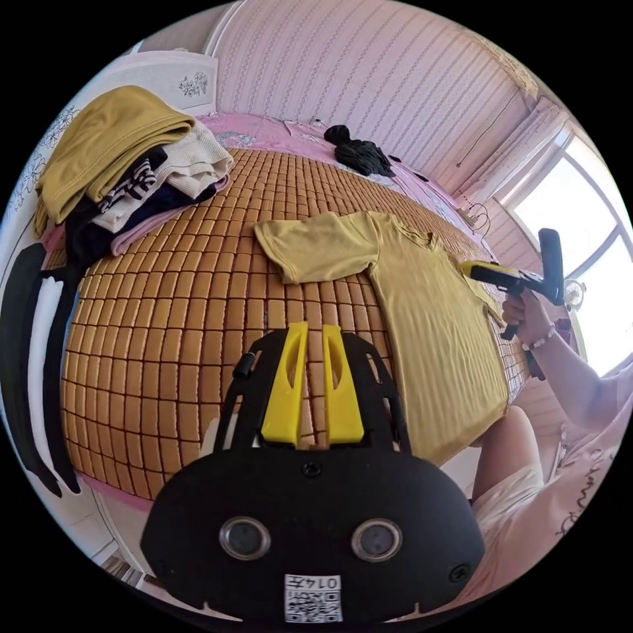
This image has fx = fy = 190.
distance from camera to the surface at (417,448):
189 mm
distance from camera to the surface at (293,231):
268 mm
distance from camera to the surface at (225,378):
159 mm
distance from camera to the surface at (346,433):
61 mm
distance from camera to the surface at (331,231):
284 mm
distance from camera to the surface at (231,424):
63 mm
